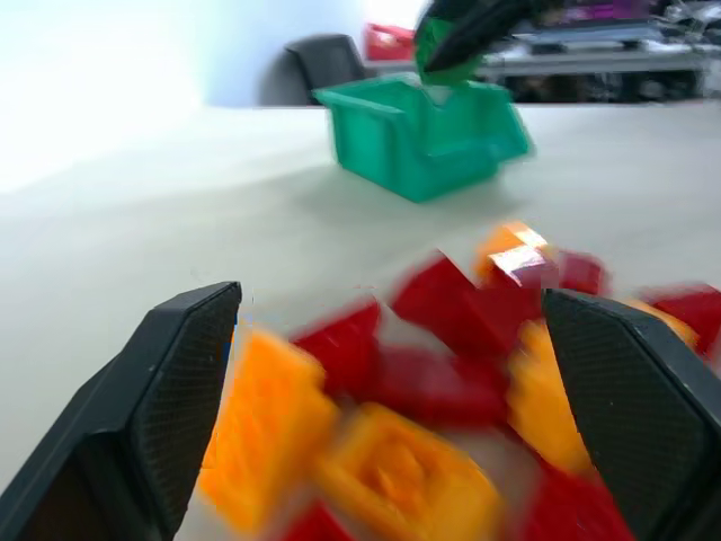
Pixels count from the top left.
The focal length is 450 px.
* **the spot at (394,434) observed depth:** 6.3 inches
* **camera distance the spot at (338,111) minus the spot at (692,516):** 15.6 inches
* **nearer item, the spot at (503,420) vs the spot at (399,500):** the spot at (399,500)
* **lens-to-spot at (261,402) distance:** 6.1 inches
* **depth to the spot at (426,508):** 5.4 inches
